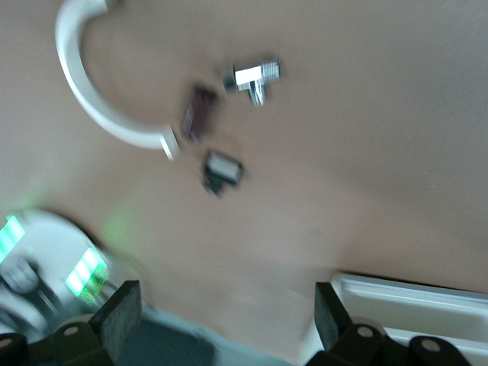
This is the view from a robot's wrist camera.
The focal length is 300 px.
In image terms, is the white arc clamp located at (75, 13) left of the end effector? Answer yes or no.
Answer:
yes
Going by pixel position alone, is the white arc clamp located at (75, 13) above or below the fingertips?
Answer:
above
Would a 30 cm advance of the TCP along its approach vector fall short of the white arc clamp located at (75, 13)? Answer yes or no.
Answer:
no
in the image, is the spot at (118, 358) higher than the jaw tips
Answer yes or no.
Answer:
no
